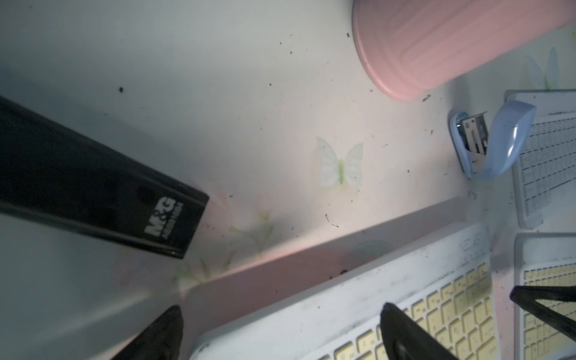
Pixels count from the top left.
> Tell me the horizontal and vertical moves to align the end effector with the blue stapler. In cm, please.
17.7 centimeters to the right; 3.7 centimeters up
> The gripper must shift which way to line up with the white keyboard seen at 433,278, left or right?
right
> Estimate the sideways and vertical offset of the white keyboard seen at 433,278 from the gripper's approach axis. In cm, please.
11.2 centimeters to the right; 3.2 centimeters down
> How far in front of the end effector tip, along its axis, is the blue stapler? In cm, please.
10.6 centimeters
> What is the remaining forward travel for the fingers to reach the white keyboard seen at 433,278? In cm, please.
4.3 centimeters
